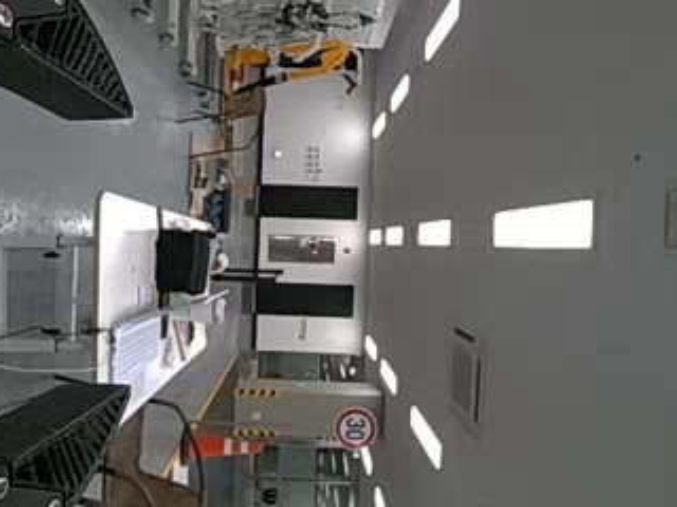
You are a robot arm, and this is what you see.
point-to-point distance pixel (212, 199)–pixel (136, 125) (m)	1.91
pixel (618, 134) depth value (m)	2.37
pixel (212, 199) observed depth (m)	4.97
pixel (618, 134) distance from pixel (614, 231) (m)	0.48
dist pixel (259, 237) to pixel (629, 39) (m)	6.91
